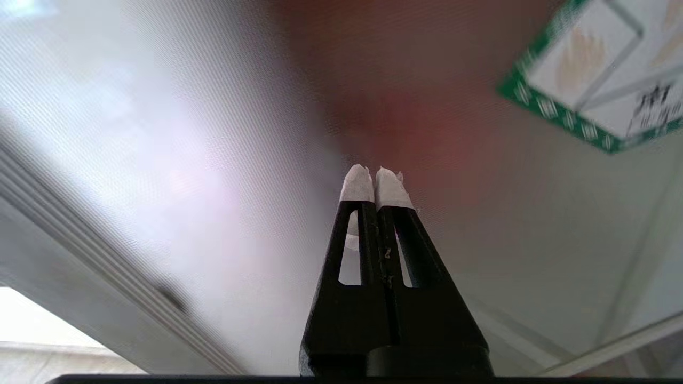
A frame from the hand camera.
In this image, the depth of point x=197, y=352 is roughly 50.0 centimetres.
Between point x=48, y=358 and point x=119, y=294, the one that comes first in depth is point x=119, y=294.
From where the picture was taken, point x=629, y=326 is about 56.8 centimetres away.
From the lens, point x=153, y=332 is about 45.6 centimetres away.
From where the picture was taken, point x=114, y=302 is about 41.1 centimetres away.
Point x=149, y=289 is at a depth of 42.3 centimetres.
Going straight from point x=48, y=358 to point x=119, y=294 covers 199.2 centimetres.
